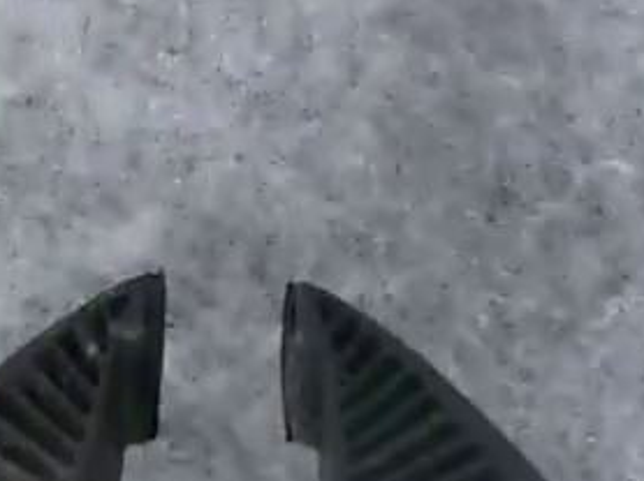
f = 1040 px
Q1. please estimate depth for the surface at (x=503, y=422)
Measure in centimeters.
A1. 15.7cm.

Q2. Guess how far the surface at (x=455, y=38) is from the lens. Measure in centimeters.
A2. 16.0cm.

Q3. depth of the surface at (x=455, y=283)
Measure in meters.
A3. 0.156m.

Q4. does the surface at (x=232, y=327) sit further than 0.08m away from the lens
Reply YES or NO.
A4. YES.

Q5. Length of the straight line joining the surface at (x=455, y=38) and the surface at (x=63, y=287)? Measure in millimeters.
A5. 70mm.

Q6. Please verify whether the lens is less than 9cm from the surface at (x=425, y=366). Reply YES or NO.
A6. NO.

